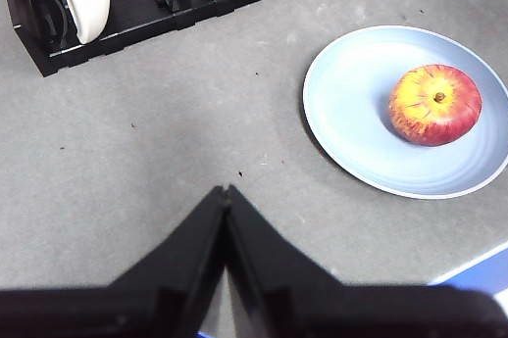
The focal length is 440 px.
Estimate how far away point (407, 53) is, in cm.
48.7
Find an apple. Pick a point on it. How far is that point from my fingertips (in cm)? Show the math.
Where the fingertips would meet: pixel (227, 217), depth ~ 12.3 cm
Apple: pixel (435, 104), depth ~ 39.4 cm
Forward = object depth - fingertip depth = 39.4 - 12.3 = 27.1 cm
Right of the fingertips ~ 18.5 cm
Down from the fingertips ~ -3.5 cm
Straight-line distance = sqrt(forward**2 + right**2 + down**2) = sqrt(27.1**2 + 18.5**2 + (-3.5)**2) = 33.0 cm
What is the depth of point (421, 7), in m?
0.53
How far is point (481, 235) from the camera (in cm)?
38.6
